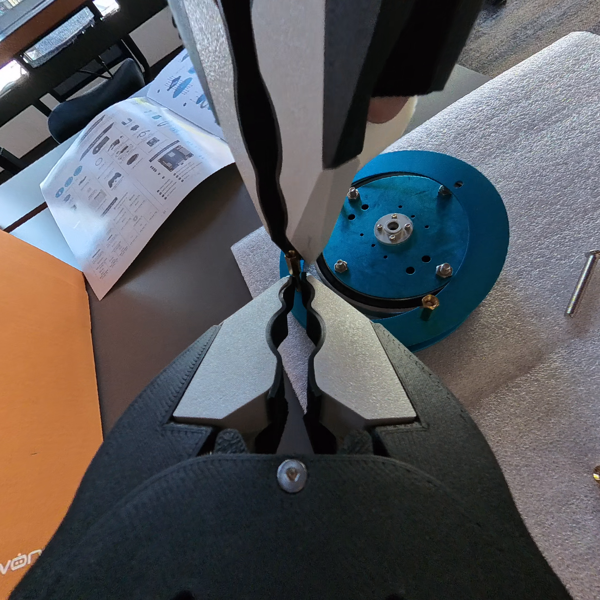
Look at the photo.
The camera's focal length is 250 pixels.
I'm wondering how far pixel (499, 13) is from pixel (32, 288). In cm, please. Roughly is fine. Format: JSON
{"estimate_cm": 216}
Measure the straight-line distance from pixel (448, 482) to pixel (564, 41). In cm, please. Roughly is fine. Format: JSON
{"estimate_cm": 31}
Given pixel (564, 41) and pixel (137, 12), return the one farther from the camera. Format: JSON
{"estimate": "pixel (137, 12)"}
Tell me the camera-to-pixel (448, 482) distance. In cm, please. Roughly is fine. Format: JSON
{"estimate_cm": 5}
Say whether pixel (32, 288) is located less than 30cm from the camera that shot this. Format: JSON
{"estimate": true}
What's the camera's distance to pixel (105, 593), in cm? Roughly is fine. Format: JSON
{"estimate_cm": 4}
